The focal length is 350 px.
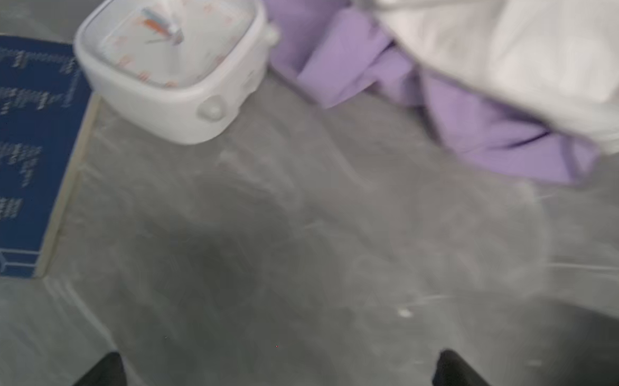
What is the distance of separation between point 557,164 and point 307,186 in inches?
6.99

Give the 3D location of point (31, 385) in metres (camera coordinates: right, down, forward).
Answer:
(-0.126, 0.081, 0.156)

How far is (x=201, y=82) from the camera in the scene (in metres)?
0.184

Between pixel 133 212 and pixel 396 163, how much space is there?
0.538ft

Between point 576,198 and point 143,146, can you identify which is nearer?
point 143,146

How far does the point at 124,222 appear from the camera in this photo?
0.625 ft

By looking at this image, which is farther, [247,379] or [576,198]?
[576,198]

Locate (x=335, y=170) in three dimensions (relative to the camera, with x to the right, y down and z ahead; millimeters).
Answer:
(15, -14, 226)

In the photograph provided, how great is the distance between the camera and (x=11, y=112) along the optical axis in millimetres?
194

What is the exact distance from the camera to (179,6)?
8.11 inches

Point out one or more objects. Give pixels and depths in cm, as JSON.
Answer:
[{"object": "white square clock", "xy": [177, 54], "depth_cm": 19.3}]

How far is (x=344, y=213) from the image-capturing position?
0.708 feet

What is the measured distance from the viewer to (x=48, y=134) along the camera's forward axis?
19.3 cm

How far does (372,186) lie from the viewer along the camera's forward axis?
0.226 m

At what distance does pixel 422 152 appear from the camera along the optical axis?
0.242m

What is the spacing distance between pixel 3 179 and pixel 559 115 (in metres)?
0.324

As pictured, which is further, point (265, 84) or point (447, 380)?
point (265, 84)

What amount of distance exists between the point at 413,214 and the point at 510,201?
6.9 cm
